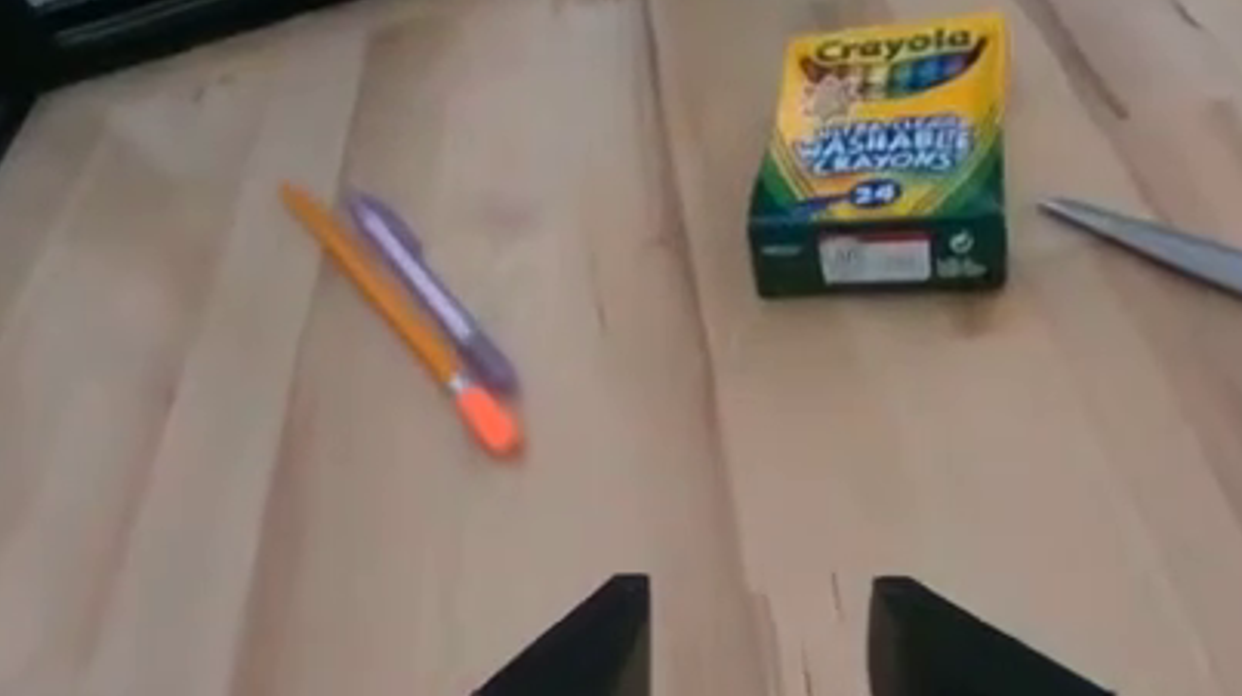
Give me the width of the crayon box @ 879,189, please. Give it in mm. about 68 mm
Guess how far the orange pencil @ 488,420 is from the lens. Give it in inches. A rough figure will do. about 11 in
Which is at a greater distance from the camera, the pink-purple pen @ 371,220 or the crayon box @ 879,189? the pink-purple pen
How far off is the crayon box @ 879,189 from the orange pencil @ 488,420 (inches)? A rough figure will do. about 5 in
